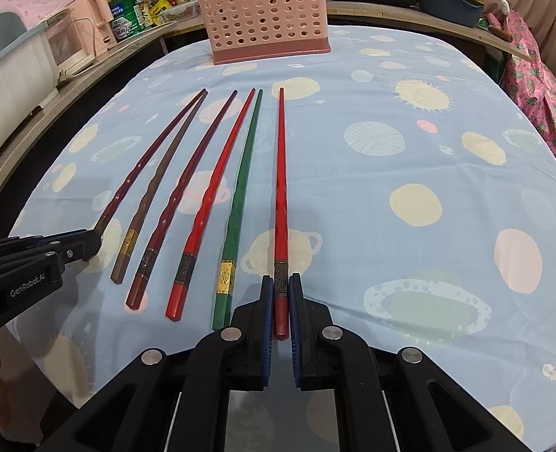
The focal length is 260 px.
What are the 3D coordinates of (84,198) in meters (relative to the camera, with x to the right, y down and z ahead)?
(-0.196, -0.027, 0.205)

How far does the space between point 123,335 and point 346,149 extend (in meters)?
0.199

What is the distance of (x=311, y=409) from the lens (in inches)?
3.66

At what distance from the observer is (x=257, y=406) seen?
3.81 inches

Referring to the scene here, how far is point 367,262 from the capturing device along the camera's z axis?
13.0 centimetres

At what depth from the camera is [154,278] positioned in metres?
0.143

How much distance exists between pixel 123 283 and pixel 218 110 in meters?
0.190

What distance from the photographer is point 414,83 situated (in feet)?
0.766

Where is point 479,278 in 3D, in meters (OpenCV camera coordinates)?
(0.114, 0.031, 0.110)

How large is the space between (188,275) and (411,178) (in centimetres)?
15.6

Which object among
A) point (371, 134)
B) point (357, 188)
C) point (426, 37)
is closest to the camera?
point (357, 188)

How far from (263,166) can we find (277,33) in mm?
262

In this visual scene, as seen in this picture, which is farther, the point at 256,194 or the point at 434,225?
the point at 256,194

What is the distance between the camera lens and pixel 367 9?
446 mm

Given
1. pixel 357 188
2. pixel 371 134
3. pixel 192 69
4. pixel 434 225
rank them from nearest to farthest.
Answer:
pixel 434 225 < pixel 357 188 < pixel 371 134 < pixel 192 69

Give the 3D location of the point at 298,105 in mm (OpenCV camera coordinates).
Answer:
(19, -115, 226)

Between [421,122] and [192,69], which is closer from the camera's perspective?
[421,122]

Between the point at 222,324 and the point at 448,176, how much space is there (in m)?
0.175

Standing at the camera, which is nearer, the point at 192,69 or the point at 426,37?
the point at 192,69

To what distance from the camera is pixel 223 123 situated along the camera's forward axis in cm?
22.7

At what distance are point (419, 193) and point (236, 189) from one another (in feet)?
0.404

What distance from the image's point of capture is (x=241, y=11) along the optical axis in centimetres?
26.8

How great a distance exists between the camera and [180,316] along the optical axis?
0.127m
